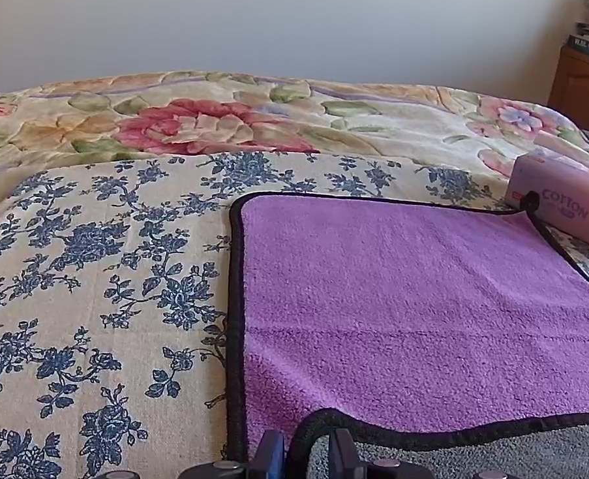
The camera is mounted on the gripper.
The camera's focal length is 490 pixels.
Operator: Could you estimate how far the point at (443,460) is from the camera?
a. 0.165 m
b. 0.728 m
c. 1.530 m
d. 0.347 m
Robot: a
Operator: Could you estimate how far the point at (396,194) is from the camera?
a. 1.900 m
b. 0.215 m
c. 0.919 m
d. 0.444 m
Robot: d
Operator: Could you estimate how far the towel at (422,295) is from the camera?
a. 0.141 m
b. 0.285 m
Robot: b
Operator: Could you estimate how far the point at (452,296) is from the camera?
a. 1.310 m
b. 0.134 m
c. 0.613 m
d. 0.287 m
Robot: d
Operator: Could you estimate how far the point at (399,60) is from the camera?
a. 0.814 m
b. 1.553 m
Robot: b
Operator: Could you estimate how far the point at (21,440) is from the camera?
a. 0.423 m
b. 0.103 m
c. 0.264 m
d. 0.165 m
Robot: d
